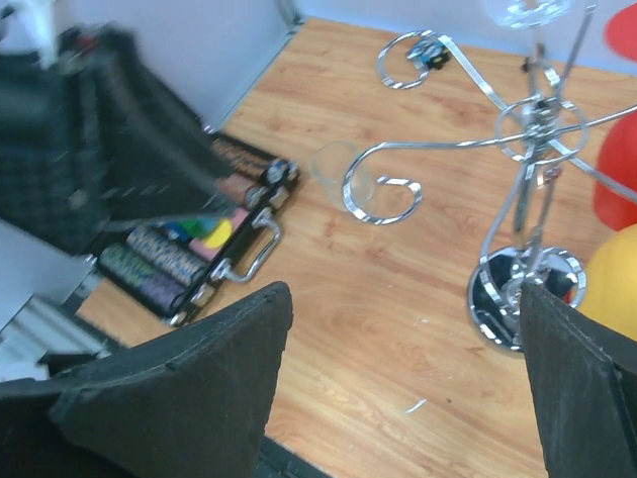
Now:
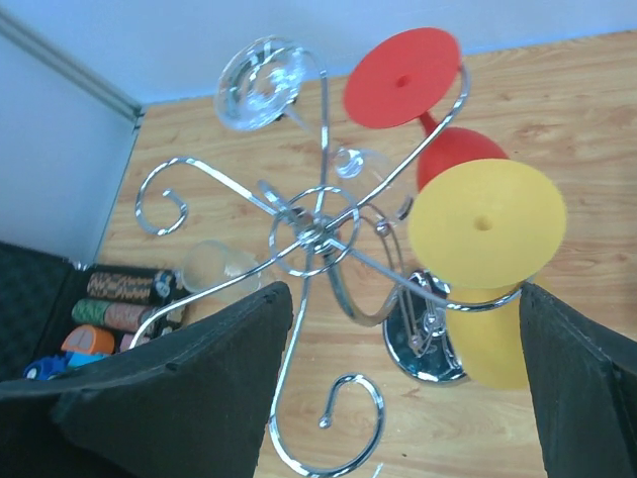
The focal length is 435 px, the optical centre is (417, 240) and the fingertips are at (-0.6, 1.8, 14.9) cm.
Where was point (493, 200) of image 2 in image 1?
out of view
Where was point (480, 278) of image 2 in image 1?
out of view
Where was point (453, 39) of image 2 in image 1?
out of view
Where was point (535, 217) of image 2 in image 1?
out of view
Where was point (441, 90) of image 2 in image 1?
out of view
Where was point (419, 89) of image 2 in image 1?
out of view
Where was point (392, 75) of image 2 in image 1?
out of view
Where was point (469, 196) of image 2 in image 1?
out of view
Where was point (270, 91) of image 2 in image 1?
[532, 5]
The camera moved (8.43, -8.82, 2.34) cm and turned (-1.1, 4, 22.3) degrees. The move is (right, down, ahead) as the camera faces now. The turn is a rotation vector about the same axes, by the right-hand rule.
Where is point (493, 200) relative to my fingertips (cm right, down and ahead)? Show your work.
Same point in image 1: out of view, so can't triangulate
Estimated depth ≈ 21.3 cm
Right of the camera = (x − centre x) × depth / focal length = (493 − 417) × 21.3 / 435 = 3.7 cm
Down from the camera = (y − centre y) × depth / focal length = (200 − 240) × 21.3 / 435 = -2.0 cm
Offset = (right, down, depth) − fingertips = (3.7, -2.0, 21.3) − (-0.6, 1.8, 14.9) = (4.3, -3.8, 6.4) cm
Between the fingers? no
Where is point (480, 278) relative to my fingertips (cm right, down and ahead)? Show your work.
Same point in image 1: out of view, so can't triangulate
Estimated depth ≈ 19.2 cm
Right of the camera = (x − centre x) × depth / focal length = (480 − 417) × 19.2 / 435 = 2.8 cm
Down from the camera = (y − centre y) × depth / focal length = (278 − 240) × 19.2 / 435 = 1.7 cm
Offset = (right, down, depth) − fingertips = (2.8, 1.7, 19.2) − (-0.6, 1.8, 14.9) = (3.4, -0.1, 4.3) cm
Between the fingers? no
